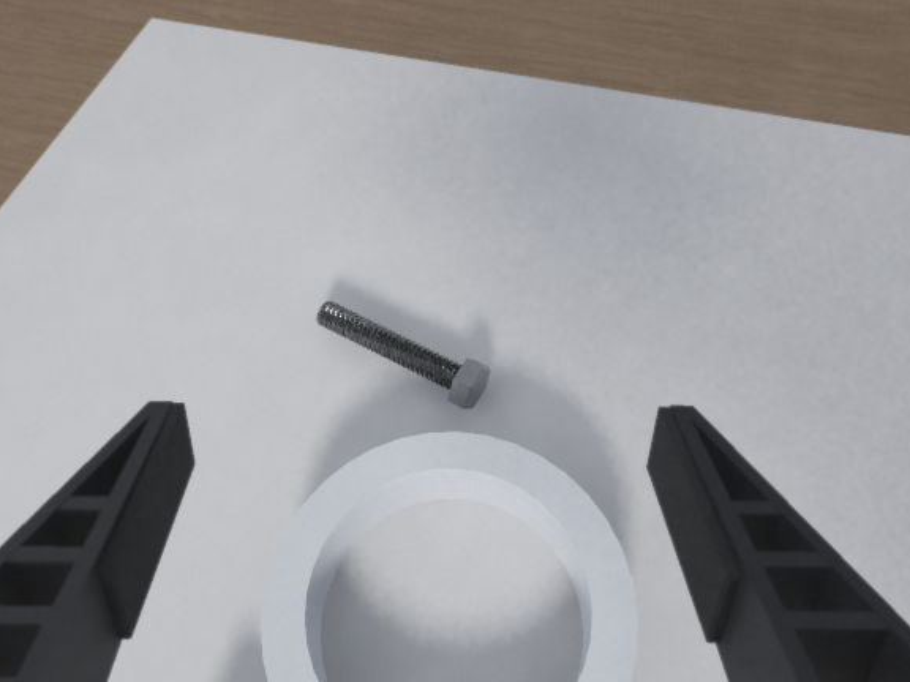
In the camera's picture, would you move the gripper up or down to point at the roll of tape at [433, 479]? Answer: down
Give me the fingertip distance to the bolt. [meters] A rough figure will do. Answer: about 0.15 meters
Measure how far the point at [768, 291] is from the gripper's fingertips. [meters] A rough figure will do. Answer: about 0.21 meters
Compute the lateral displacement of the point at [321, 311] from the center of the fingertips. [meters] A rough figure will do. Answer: left: 0.04 meters
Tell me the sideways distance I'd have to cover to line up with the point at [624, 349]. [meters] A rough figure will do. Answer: right: 0.07 meters
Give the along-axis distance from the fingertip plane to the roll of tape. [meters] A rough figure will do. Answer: about 0.09 meters
